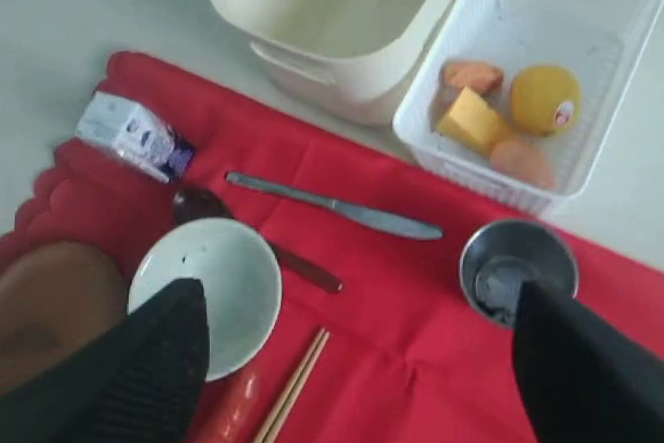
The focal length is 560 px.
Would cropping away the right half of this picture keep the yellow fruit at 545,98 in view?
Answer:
No.
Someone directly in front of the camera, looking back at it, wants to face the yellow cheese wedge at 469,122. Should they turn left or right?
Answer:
Left.
